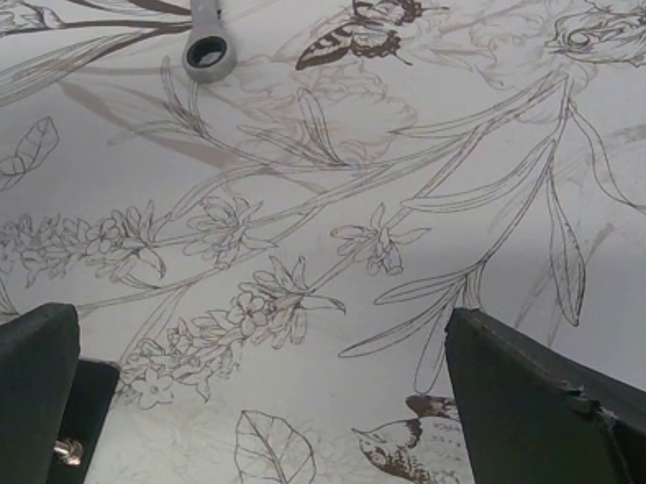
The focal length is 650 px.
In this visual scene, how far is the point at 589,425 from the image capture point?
8.7cm

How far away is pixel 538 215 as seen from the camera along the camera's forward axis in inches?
11.88

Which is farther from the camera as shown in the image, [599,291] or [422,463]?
[599,291]

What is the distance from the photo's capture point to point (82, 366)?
304mm

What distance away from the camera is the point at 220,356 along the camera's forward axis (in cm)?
29.8

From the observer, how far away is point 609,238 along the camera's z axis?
29.0 centimetres

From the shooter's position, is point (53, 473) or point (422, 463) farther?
point (53, 473)

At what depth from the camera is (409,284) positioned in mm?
298

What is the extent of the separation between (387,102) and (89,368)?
8.13 inches

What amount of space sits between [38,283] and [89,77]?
149 mm

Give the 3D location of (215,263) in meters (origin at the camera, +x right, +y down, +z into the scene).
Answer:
(-0.055, 0.011, 0.323)

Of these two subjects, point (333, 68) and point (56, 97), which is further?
point (56, 97)

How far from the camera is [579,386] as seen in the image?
3.91 inches

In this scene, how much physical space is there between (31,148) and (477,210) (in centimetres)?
27.2

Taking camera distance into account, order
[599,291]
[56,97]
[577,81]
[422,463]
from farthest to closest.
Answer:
[56,97], [577,81], [599,291], [422,463]

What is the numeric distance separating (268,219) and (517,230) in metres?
0.12

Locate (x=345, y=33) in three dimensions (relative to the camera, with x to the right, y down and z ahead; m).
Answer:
(0.013, -0.123, 0.383)

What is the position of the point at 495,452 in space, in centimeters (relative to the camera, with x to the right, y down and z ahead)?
(3.2, 3.9, 12.2)

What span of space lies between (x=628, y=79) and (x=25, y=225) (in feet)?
1.09

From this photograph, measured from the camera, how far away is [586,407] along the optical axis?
0.09 meters

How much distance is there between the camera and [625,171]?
0.30 metres

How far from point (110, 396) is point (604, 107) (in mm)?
275

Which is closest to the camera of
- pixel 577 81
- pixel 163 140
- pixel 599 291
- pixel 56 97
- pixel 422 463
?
pixel 422 463
